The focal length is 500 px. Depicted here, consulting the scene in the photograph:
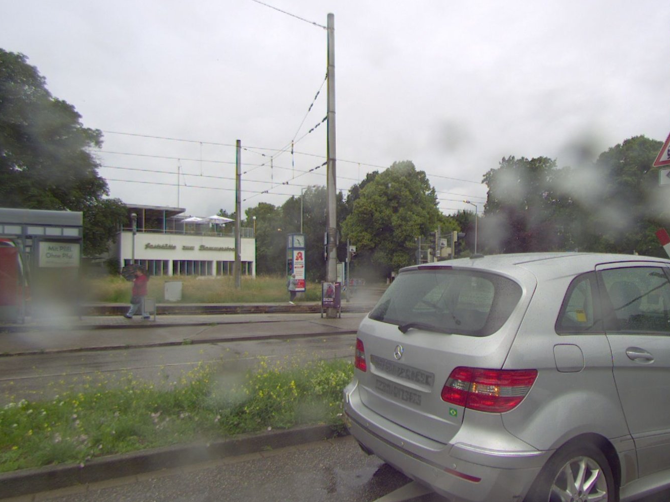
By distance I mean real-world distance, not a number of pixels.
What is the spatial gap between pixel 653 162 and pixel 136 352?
1501cm

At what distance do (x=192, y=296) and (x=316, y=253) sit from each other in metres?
53.1

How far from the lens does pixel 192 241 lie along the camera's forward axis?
51218 millimetres

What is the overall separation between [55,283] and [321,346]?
831 cm

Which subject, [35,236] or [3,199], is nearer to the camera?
[35,236]

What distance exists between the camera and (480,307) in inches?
104

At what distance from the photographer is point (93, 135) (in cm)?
5496

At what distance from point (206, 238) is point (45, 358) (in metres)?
38.4

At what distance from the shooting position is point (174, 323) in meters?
15.1

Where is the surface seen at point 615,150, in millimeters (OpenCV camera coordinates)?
(5695, -1959, 9630)

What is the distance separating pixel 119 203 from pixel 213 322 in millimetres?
35728

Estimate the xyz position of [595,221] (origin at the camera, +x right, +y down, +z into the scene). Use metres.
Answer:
(30.96, -3.44, 56.58)

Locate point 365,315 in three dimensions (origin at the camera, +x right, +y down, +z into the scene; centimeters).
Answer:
(20, 41, 325)

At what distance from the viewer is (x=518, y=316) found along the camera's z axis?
2.44m

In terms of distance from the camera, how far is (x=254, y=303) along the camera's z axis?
83.6ft

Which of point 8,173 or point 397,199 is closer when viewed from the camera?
point 8,173

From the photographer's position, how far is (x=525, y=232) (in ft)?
173

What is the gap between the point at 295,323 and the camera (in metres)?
14.9

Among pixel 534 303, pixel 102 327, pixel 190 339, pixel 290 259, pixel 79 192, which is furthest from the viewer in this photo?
pixel 79 192

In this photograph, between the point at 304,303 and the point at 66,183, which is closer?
the point at 304,303

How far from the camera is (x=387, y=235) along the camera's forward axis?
63886 mm

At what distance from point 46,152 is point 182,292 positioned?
24.9 meters

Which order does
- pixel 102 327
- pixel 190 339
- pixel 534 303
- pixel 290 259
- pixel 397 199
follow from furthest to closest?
1. pixel 397 199
2. pixel 290 259
3. pixel 102 327
4. pixel 190 339
5. pixel 534 303
